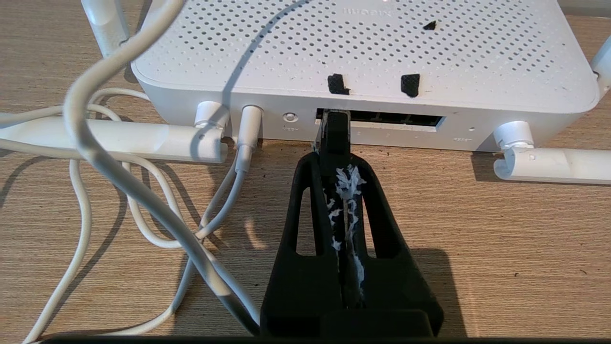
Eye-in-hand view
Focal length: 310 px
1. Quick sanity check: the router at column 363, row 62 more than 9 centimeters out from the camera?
yes
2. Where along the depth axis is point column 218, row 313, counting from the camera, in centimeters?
11.9 centimeters
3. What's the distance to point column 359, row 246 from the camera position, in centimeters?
8.4 centimeters
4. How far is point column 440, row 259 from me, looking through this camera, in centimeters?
13.1 centimeters
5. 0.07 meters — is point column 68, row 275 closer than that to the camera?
no
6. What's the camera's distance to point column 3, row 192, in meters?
0.137 meters
